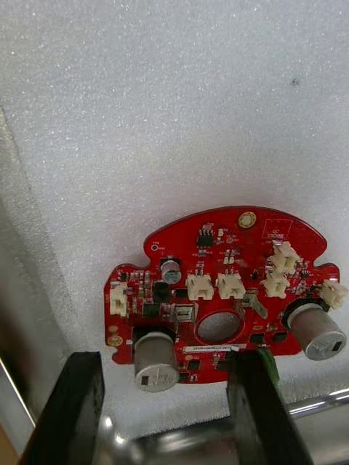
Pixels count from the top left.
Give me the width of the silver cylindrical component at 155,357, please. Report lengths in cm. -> 1.5
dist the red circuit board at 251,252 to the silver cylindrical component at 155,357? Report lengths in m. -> 0.051
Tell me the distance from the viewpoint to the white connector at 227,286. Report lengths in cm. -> 10.1
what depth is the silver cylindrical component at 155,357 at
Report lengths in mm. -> 102
